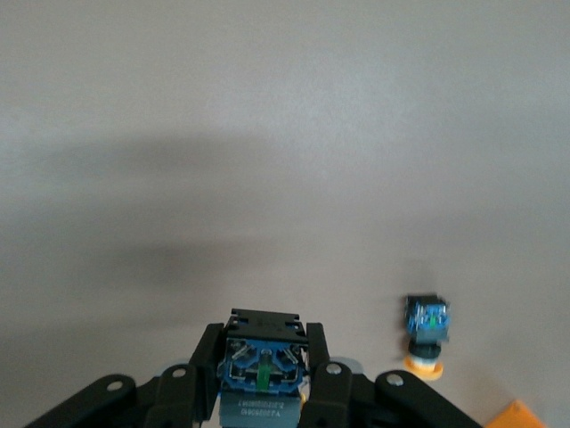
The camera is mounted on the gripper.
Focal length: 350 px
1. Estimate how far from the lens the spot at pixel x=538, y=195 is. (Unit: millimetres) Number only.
338
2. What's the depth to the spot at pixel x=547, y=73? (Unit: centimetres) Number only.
31.1
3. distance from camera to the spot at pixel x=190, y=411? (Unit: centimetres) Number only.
9.0
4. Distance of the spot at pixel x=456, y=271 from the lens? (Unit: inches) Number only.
13.8
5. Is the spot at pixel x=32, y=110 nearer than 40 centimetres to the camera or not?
Yes
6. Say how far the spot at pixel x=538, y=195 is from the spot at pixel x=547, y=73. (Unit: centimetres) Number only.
11.4
